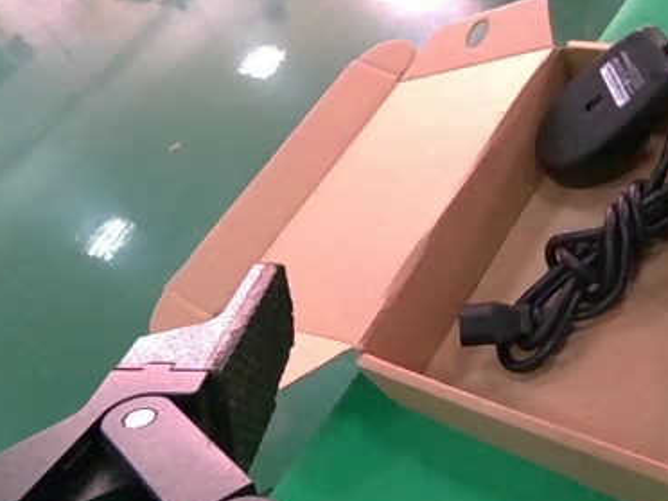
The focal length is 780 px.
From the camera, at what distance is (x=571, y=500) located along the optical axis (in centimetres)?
35.4

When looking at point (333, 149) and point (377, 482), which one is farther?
point (333, 149)

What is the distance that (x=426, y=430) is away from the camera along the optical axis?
415 mm

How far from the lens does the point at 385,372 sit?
39.0 cm

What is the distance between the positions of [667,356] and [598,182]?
0.399ft

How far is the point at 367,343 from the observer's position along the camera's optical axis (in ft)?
1.338

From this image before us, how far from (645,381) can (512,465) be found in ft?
0.257

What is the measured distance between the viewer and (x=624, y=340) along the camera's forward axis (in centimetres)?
37.9

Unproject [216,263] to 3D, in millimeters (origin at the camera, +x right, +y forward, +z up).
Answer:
(-74, 544, -8)

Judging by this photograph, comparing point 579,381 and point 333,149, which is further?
point 333,149

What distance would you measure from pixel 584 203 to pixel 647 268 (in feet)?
0.209

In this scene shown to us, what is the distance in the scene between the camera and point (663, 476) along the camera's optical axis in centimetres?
28.6

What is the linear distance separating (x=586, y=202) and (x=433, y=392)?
0.159 m

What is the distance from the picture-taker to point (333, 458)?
17.13 inches

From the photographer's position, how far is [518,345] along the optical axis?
40.7 centimetres

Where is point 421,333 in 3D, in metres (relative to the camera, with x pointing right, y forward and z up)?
(0.049, 0.427, -0.045)

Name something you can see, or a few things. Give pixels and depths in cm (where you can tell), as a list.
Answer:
- bundled power cord [611, 243]
- black mouse [611, 106]: 41.5 cm
